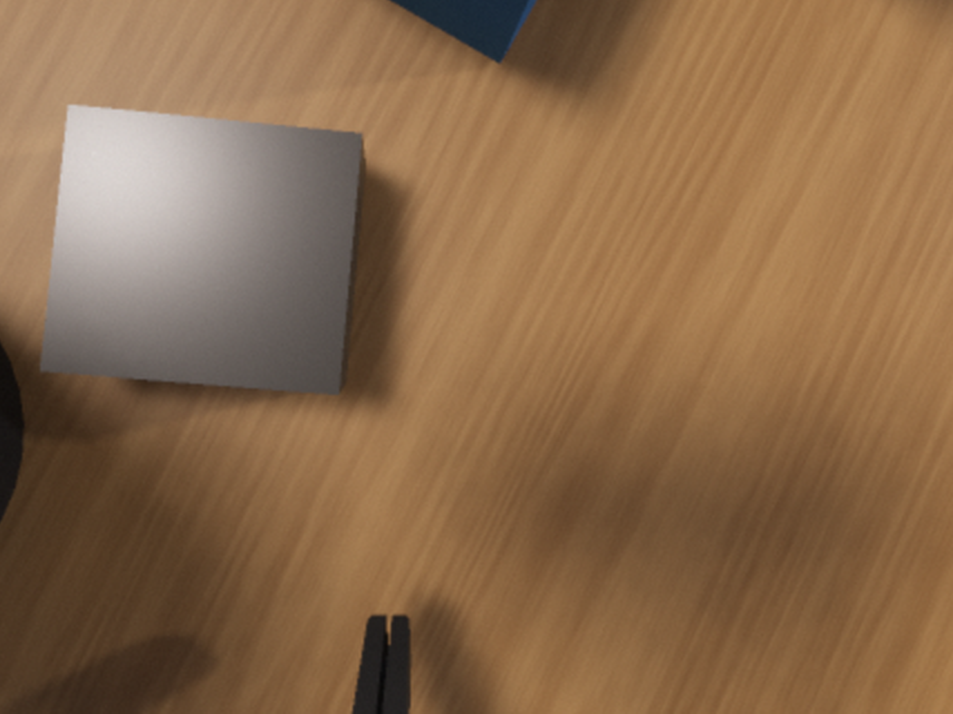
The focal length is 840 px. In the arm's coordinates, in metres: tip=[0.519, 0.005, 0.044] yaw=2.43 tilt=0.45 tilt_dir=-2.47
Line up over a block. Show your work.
Block: at (204, 251)
Going straight down, the gripper lands at: (389, 590)
Error right in the image ~ -0.024 m
Error up in the image ~ 0.052 m
Image right, in the arm's axes = (cos(yaw), sin(yaw)) = (cos(2.43), sin(2.43)) = (-0.757, 0.653)
Image up, in the arm's axes = (-sin(yaw), cos(yaw)) = (-0.653, -0.757)
Move = error right * image right + error up * image up = -0.024 * (-0.757, 0.653) + 0.052 * (-0.653, -0.757) = (-0.016, -0.055) m
New position = tip + move = (0.519, 0.005) + (-0.016, -0.055) = (0.503, -0.050) m
Length of the move = sqrt((-0.016)**2 + (-0.055)**2) = 0.057 m
Already lined up (within 0.02 m)? 0.057 >= 0.02, so no
